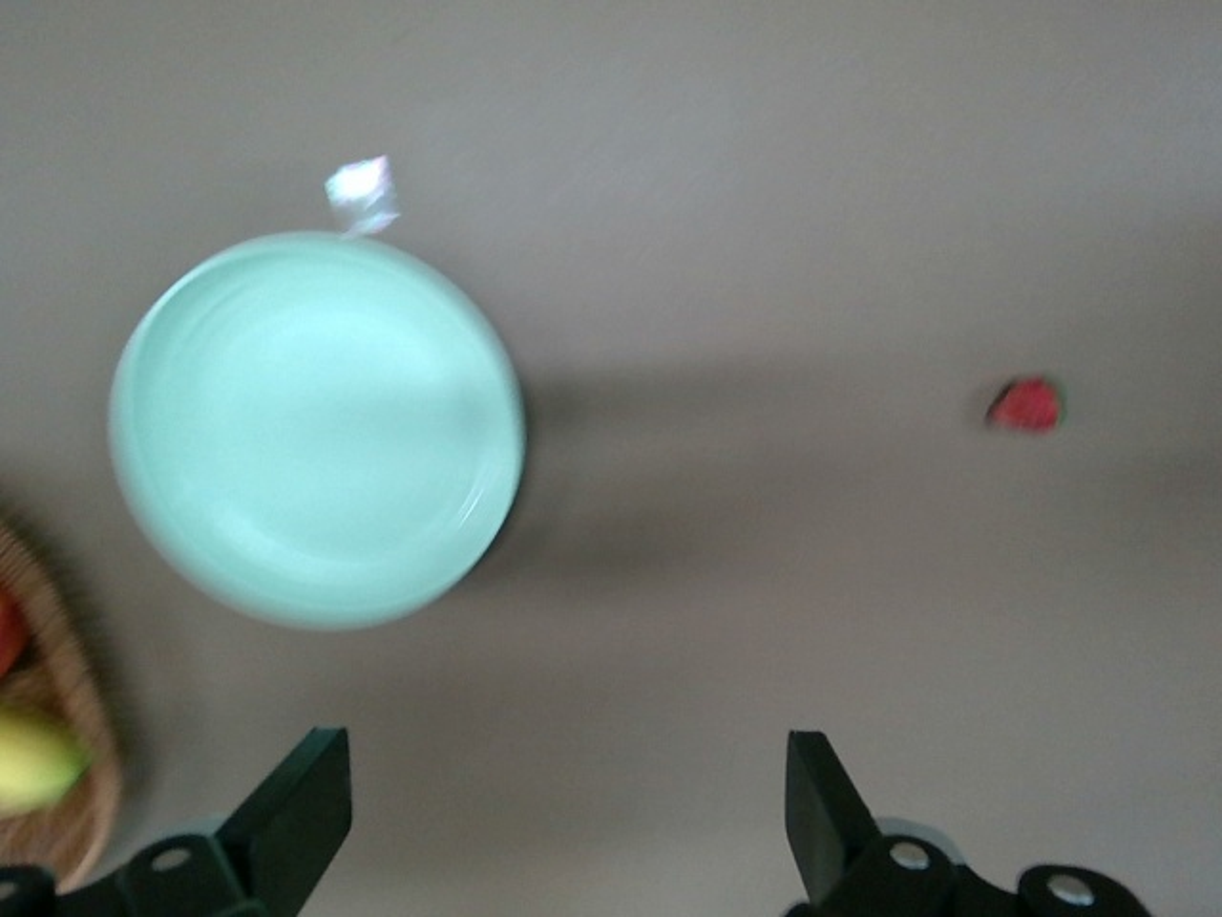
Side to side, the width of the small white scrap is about three centimetres.
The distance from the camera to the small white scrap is thirty-six centimetres.
